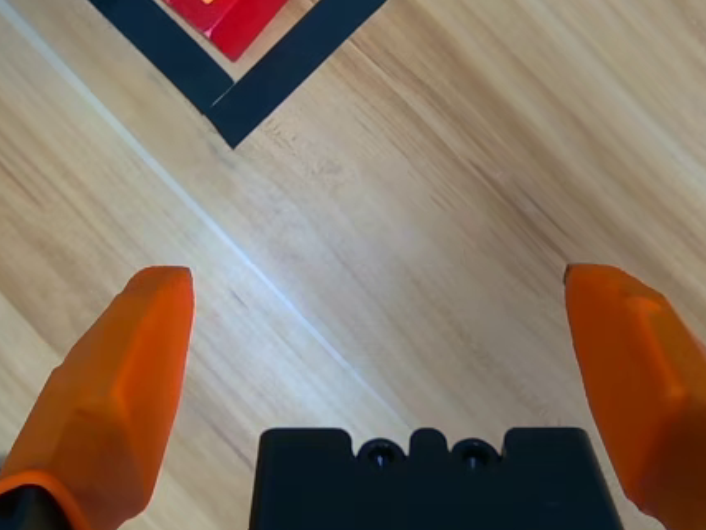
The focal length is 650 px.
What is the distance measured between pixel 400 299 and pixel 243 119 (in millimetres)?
102

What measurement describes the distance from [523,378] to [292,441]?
211 millimetres

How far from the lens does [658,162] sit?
0.264 meters

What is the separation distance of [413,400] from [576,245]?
0.094 m

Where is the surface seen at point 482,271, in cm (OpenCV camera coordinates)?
(5.4, 0.3, 27.2)

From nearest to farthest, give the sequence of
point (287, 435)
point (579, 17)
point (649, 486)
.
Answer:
1. point (287, 435)
2. point (649, 486)
3. point (579, 17)

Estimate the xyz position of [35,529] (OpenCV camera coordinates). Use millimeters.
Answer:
(-40, 34, 82)

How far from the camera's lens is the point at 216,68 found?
10.86 inches

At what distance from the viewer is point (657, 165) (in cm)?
26.4

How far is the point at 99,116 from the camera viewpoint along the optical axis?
28.0 cm

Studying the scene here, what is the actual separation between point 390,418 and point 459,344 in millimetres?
43

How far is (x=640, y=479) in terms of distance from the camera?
11.1cm

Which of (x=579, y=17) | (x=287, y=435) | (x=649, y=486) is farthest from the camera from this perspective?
(x=579, y=17)

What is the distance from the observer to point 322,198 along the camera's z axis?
275mm

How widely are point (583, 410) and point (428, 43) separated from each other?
16.7cm

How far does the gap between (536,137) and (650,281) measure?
76mm

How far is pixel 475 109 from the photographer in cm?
26.9

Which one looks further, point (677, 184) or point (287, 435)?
point (677, 184)

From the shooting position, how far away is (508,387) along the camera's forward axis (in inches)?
10.76

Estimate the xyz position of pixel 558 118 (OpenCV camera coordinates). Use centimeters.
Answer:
(8.5, -6.1, 26.6)

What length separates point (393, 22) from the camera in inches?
10.61
